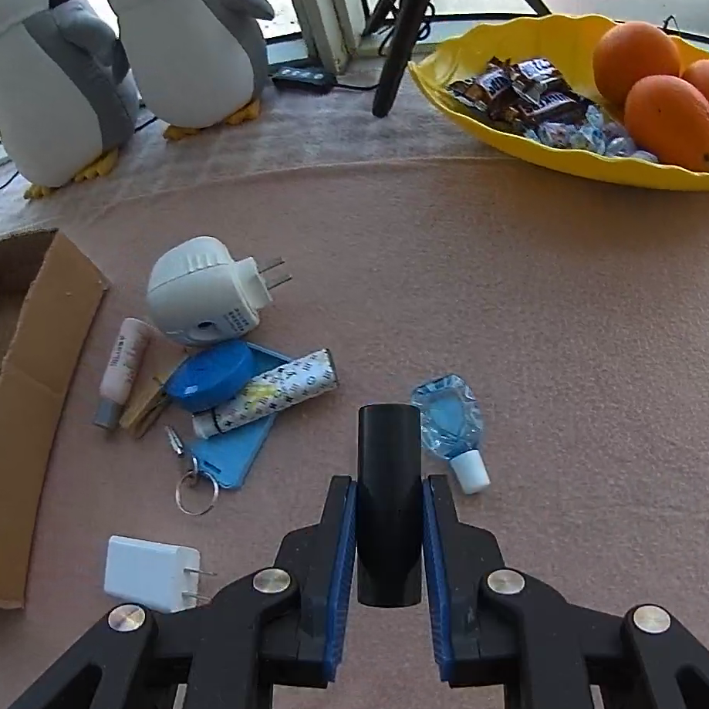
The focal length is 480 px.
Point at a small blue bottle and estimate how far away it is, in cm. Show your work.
Location: (452, 424)
Edges: (437, 378), (470, 494)
Span in pixels = sqrt((470 - 437)^2 + (494 - 378)^2) = 121 px
Physical span: about 5.6 cm
Distance = focal length * physical span / span in pixels = 480 * 5.6 / 121 = 22.2 cm
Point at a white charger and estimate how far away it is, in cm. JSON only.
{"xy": [203, 295], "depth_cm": 23.5}
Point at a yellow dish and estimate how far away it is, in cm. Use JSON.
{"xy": [559, 38], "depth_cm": 32.0}
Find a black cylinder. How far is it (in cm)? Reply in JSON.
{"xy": [387, 466], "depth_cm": 12.0}
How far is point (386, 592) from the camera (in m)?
0.112
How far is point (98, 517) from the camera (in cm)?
23.9
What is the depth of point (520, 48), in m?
0.326
